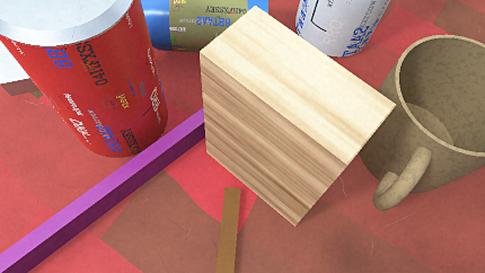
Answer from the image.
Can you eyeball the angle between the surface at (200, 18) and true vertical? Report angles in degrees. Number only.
48
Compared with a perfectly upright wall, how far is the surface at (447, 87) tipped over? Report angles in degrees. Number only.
3
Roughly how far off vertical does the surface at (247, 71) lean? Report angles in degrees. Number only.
90
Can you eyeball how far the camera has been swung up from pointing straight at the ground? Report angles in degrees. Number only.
27
